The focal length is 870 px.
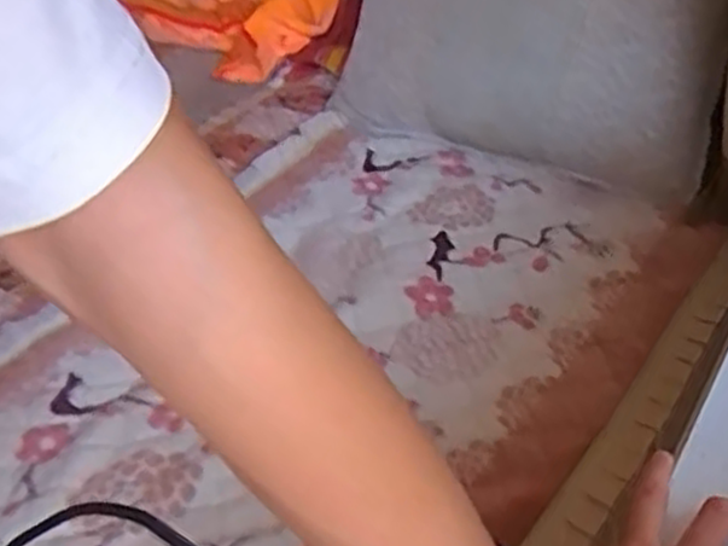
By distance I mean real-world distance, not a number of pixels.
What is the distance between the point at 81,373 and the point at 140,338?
804 mm

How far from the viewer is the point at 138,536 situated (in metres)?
0.82

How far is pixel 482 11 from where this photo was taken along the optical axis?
1.21 m

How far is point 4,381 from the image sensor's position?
989 millimetres

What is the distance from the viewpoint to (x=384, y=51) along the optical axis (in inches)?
50.92

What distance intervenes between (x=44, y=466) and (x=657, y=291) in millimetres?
662

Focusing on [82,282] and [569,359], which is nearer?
[82,282]

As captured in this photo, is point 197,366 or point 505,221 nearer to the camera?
point 197,366

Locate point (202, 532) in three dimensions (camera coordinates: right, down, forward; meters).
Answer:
(-0.140, 0.229, 0.803)

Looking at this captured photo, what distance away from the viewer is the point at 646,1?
105.0 centimetres

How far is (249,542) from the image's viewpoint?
2.559 ft

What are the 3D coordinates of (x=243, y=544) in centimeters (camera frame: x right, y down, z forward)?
(-10.2, 23.4, 77.9)

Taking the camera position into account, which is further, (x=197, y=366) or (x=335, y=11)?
(x=335, y=11)

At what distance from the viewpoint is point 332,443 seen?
0.794ft

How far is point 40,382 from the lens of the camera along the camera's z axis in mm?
985

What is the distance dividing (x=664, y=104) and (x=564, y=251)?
0.782 feet

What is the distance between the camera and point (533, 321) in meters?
0.97

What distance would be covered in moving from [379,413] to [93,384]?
78.6 centimetres

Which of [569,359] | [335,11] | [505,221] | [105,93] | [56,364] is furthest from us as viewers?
[335,11]

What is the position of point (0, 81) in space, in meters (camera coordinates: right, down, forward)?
(-0.075, -0.040, 0.193)

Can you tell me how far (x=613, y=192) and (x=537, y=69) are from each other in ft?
0.65

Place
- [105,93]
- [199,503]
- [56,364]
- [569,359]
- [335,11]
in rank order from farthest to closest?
[335,11], [56,364], [569,359], [199,503], [105,93]

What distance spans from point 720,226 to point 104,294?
3.230ft
